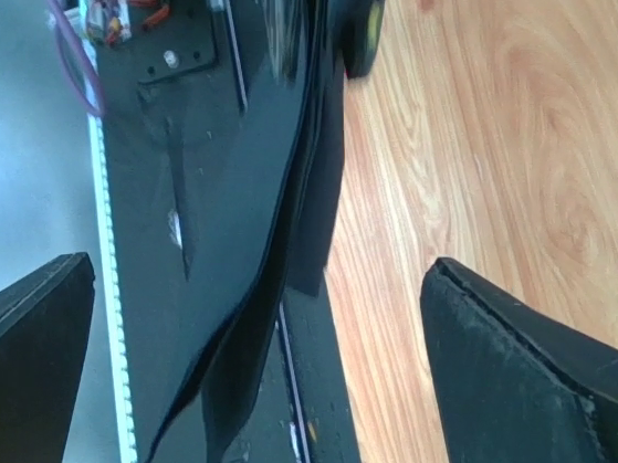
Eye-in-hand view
> From the camera's point of view, is the spot at <456, 328> more than 6 cm away? Write 1 for yes and 0 for no.
1
> Distance of the spot at <157, 141> relative to the spot at <160, 53>? Give it in cm. Round it. Reply in plain English.
The real-world distance between the spot at <160, 53> and the spot at <157, 141> is approximately 7 cm.
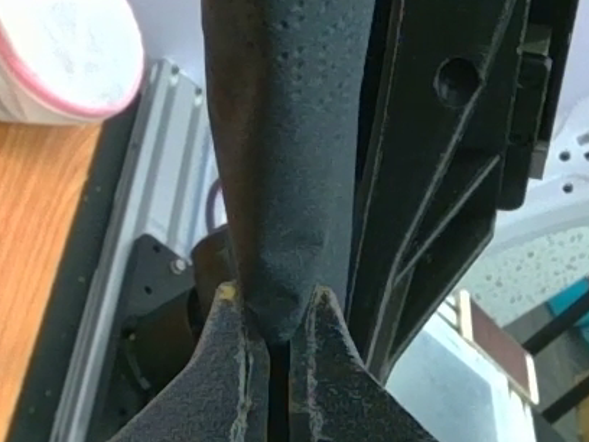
> From the camera's point of view, is the spot at <406, 221> more than 8.8 cm away? Write 1 for yes and 0 for no.
1
> Distance of the spot at <316, 429> relative to the spot at <28, 184>? Give it in cm. Round it. Reply in plain English.
The real-world distance between the spot at <28, 184> and the spot at <316, 429> is approximately 56 cm.
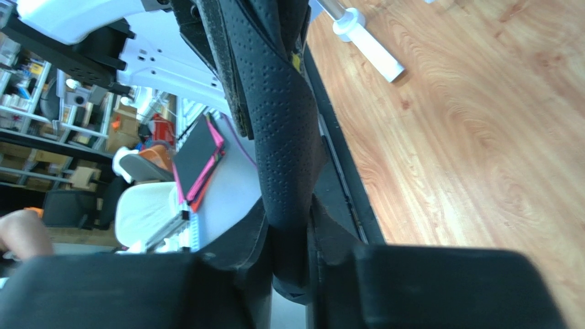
> From the camera's point of view, is the spot at <377, 48> more than 30 cm away? Write 1 for yes and 0 for no.
1
> Distance of the spot at <96, 211> relative to the spot at <200, 112>? Give it in cm. Round it. Reply in plain English.
The real-world distance between the spot at <200, 112> and the spot at <96, 211> is approximately 325 cm.
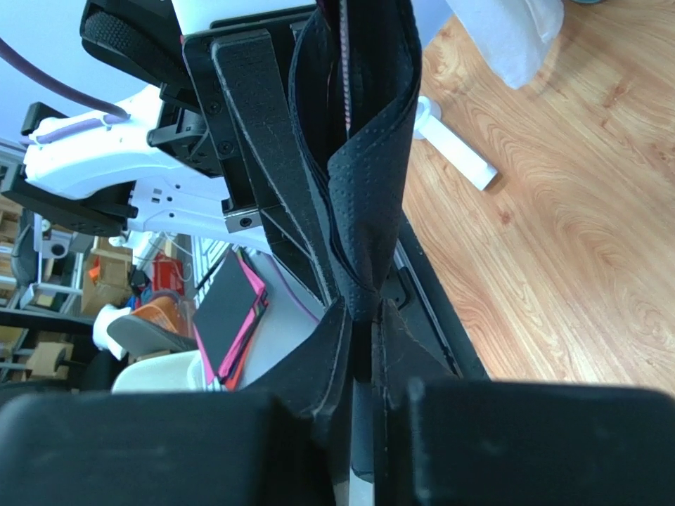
> From the camera's point of view, is the spot at <657, 323> more than 66 cm away? Write 1 for yes and 0 for no.
0
> Distance of the spot at <114, 453> relative to the spot at <379, 136>? Give it in cm. Round it. Reply in plain English.
The real-world distance between the spot at <379, 136> and the spot at <114, 453> is approximately 8 cm.
